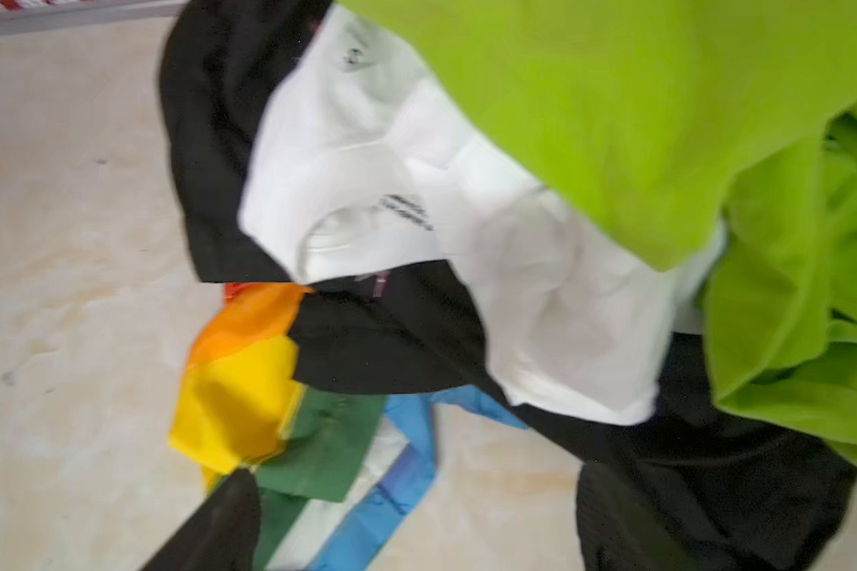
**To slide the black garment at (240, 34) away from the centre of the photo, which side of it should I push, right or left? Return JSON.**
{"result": "right"}

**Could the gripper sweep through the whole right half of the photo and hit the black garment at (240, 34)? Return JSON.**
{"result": "no"}

